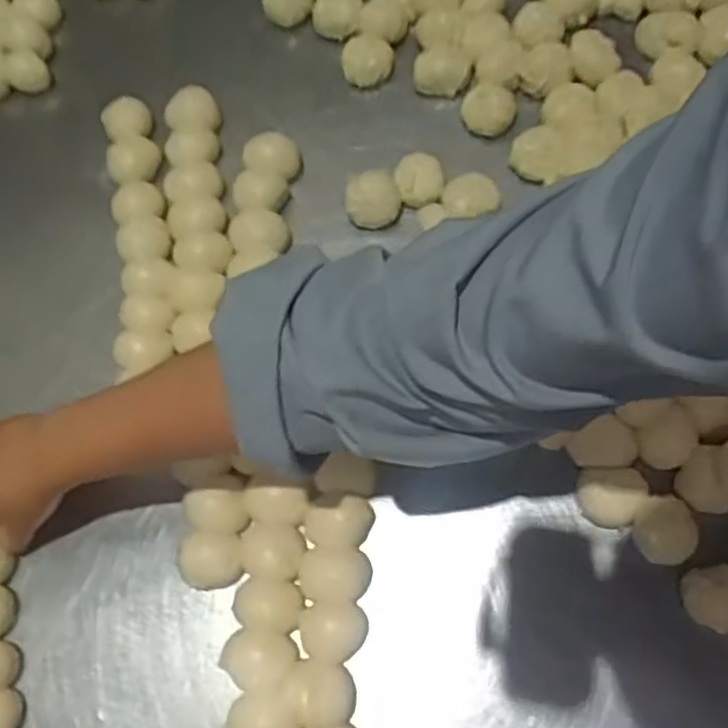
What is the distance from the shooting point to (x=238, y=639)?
48.4cm

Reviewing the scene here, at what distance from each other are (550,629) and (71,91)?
63.7cm

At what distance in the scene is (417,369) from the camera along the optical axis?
1.073 feet

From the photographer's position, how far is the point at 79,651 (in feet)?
1.67

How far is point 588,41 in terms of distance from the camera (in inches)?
23.47

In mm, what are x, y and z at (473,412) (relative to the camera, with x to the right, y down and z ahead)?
(50, 22, 337)

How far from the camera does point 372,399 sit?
348mm

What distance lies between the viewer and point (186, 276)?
1.905 feet

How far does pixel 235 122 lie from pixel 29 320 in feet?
0.81

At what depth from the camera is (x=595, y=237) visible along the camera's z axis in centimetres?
27.1

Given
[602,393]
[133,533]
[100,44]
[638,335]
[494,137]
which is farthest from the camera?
[100,44]

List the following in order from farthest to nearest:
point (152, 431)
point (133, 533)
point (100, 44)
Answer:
1. point (100, 44)
2. point (133, 533)
3. point (152, 431)

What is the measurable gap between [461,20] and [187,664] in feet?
1.77

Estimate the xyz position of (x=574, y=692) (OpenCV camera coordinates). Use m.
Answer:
(0.134, 0.210, 0.466)

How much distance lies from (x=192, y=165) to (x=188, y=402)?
0.932ft

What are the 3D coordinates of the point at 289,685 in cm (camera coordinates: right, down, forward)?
(-4.8, 20.5, 46.2)

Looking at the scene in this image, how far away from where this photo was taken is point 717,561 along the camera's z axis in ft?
1.61

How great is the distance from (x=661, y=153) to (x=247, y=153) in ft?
1.41

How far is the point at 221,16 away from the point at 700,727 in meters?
0.69

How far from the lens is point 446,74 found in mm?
622

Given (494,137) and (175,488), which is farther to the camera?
(494,137)

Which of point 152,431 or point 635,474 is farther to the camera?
point 635,474

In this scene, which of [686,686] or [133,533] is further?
[133,533]
